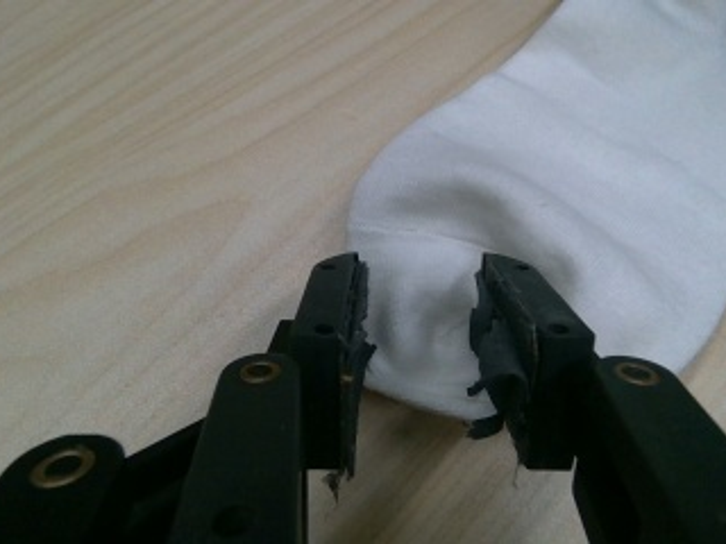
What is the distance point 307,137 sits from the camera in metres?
0.141

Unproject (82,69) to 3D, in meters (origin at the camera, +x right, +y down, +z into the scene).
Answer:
(-0.085, -0.061, 0.151)

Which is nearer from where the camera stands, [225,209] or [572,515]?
[572,515]

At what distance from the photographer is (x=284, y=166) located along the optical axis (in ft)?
0.447

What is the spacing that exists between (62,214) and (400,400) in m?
0.101

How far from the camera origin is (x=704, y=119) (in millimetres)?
125

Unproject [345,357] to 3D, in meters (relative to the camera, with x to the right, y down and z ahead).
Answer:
(-0.003, 0.013, 0.075)

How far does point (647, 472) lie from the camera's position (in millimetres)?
52

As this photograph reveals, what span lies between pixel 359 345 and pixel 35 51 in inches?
5.75

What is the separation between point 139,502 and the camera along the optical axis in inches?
2.33

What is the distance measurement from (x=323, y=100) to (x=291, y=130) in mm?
14

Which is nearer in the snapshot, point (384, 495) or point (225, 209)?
point (384, 495)

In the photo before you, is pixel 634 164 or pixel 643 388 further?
pixel 634 164

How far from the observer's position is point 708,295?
100 millimetres

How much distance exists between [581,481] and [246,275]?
0.086m

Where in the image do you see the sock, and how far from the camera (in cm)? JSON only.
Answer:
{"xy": [600, 146], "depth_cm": 12.2}

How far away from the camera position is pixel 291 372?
68 mm

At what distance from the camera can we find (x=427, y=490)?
102 mm
